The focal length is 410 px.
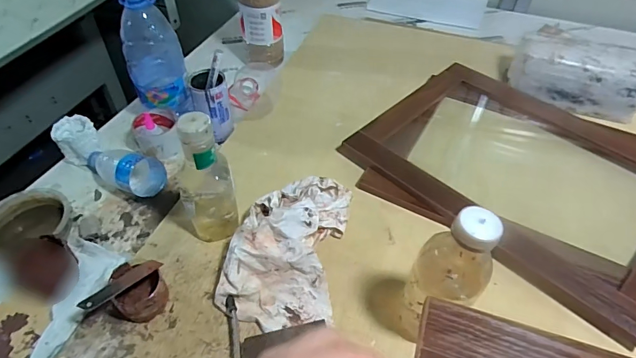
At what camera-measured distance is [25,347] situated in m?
0.499

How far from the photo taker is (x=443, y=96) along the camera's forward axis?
32.45 inches

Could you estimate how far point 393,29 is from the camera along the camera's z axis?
976mm

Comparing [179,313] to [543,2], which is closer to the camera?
[179,313]

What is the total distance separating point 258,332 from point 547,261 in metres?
0.392

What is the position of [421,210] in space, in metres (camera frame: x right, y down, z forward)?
(0.157, 0.048, 0.639)

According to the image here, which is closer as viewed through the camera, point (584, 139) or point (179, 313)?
point (179, 313)

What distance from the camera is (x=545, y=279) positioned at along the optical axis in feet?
1.839

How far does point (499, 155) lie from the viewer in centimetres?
70.7

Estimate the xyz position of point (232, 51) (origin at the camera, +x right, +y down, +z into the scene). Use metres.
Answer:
(-0.213, -0.318, 1.025)

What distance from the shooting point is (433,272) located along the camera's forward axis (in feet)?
1.368

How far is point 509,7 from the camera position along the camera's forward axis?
1124mm

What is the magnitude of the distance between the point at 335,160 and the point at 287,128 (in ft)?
0.391

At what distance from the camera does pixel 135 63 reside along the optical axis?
0.689 metres

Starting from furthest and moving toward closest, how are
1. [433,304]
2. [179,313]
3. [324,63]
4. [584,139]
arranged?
[324,63]
[584,139]
[179,313]
[433,304]

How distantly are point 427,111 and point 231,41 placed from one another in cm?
52.6

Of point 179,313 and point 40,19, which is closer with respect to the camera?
point 179,313

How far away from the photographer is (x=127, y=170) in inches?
24.20

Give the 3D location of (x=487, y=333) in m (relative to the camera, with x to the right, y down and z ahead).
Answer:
(0.126, 0.115, 0.316)

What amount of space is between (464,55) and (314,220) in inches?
22.63

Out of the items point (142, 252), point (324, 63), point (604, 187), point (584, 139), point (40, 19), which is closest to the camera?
point (142, 252)

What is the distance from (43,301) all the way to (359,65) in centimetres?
71.6

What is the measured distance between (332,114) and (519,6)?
671 millimetres
